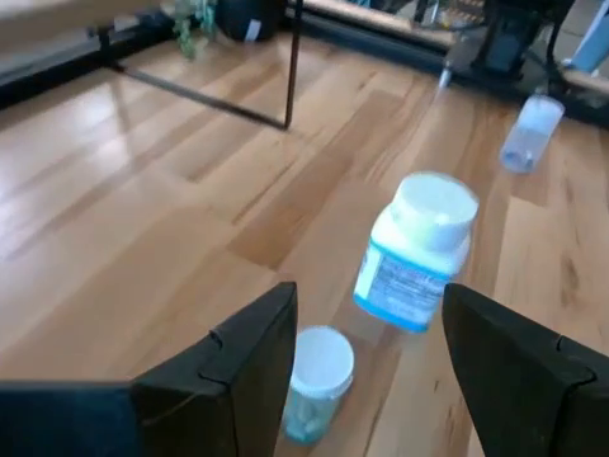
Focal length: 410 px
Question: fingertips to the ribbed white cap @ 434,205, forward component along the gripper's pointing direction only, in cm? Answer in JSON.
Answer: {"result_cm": 9.0}

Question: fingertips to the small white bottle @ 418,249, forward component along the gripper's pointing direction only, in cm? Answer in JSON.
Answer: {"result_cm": 8.7}

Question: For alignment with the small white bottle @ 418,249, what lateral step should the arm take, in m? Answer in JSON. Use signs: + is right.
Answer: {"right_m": 0.027}

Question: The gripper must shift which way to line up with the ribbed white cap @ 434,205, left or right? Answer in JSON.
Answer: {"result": "right"}

